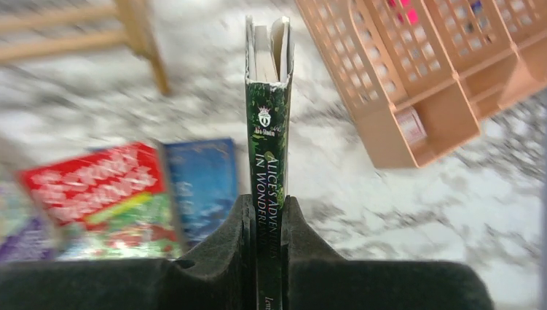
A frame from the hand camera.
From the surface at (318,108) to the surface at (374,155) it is 88 mm.
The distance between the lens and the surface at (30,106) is 337 mm.
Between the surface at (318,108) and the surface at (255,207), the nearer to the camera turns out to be the surface at (255,207).
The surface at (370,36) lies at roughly 399 mm from the camera.
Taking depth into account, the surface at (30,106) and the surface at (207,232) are 229 mm apart.
